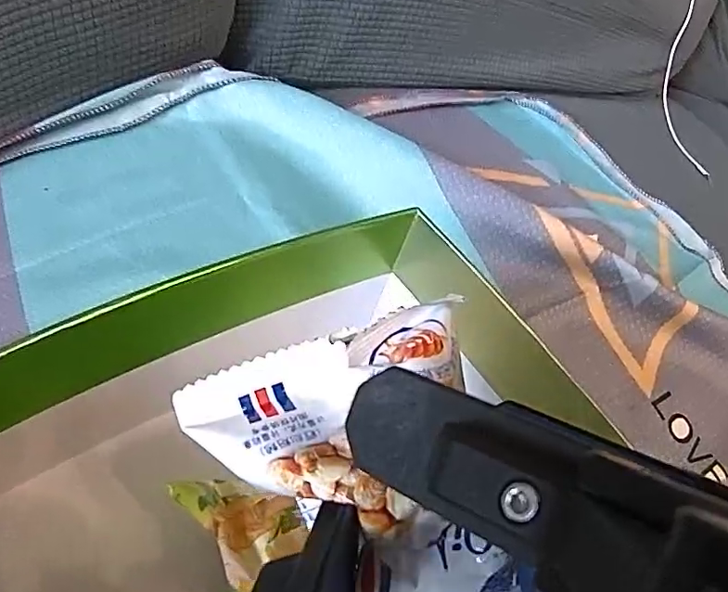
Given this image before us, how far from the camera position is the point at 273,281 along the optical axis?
0.191 m

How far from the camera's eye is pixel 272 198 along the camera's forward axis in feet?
1.004

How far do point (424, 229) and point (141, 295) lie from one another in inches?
4.12

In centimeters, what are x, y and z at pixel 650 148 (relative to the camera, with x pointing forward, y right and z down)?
(52.7, 29.1, -16.2)

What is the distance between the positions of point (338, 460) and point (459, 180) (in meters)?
0.240

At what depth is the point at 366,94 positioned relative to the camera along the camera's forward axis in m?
0.424

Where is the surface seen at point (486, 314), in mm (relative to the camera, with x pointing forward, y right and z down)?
(197, 43, 6)

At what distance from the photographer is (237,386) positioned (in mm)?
119

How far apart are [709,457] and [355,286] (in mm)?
213

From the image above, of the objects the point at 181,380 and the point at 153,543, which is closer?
the point at 153,543

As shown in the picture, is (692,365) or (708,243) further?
(708,243)

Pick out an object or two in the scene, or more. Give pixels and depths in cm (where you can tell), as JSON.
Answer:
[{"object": "yellowish packet", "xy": [241, 523]}, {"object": "green box", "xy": [147, 310], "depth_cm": 16.0}, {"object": "small white packet", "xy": [416, 338], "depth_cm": 12.3}]

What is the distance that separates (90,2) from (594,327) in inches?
13.50

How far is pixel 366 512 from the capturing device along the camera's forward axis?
0.342 feet

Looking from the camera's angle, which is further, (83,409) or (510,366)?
(510,366)

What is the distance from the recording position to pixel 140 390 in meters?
0.183

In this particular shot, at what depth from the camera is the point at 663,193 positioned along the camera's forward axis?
18.28 inches

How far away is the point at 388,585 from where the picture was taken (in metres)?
0.102
